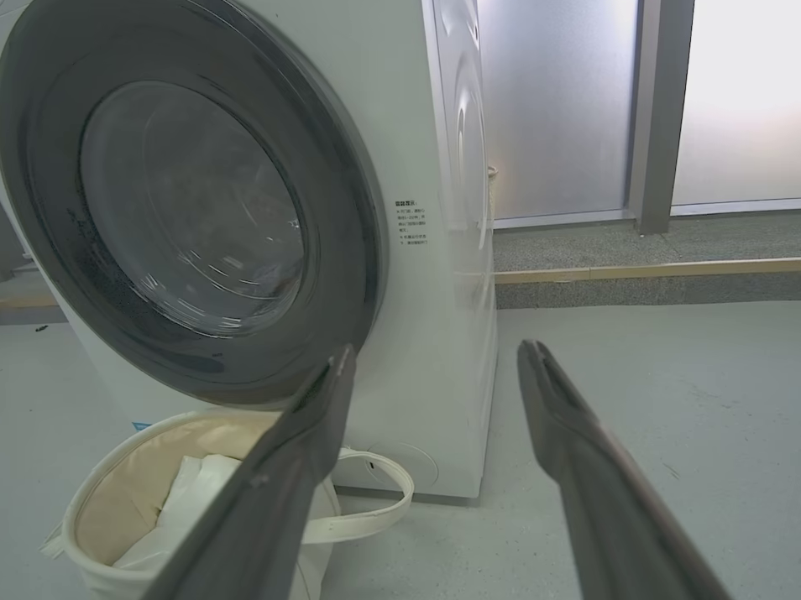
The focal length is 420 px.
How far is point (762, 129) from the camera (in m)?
1.158
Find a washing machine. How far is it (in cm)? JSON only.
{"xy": [227, 141], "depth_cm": 46.7}
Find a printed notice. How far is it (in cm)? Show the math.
Pixel: (410, 212)
Edge pixels: (409, 199), (412, 244)
Apparent size = √((412 - 409)² + (244 - 199)²) = 45 px
Actual size ≈ 4.7 cm
Depth = focal length × actual size / apparent size = 420 × 4.7 / 45 = 43.9 cm
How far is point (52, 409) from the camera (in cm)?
107.8
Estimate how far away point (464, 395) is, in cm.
53.8
